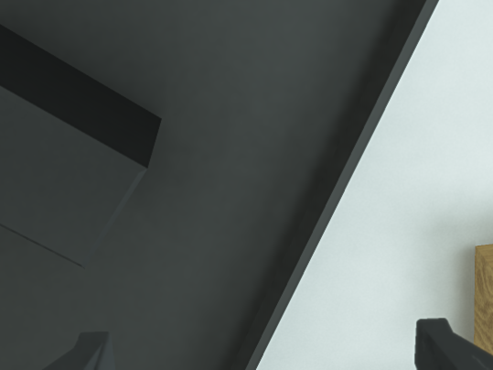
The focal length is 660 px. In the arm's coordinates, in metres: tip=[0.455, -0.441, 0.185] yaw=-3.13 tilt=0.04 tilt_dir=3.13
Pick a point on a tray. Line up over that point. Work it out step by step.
Tray: at (231, 154)
Going straight down, the gripper lands at: (242, 140)
Gap right in the picture ≈ -0.004 m
Gap up in the picture ≈ -0.005 m
Picture right, in the arm's axes = (cos(yaw), sin(yaw)) = (cos(-3.13), sin(-3.13)) = (-1.000, -0.012)
Picture up, in the arm's axes = (-sin(yaw), cos(yaw)) = (0.012, -1.000)
Move = gap right × picture right + gap up × picture up = -0.004 × (-1.000, -0.012) + (-0.005) × (0.012, -1.000) = (0.004, 0.005) m
Target = tip + move = (0.455, -0.441) + (0.004, 0.005) = (0.459, -0.436) m
Distance to move = √(0.004² + 0.005²) = 0.006 m
Lined up already (within 0.02 m)? 0.006 < 0.02, so yes
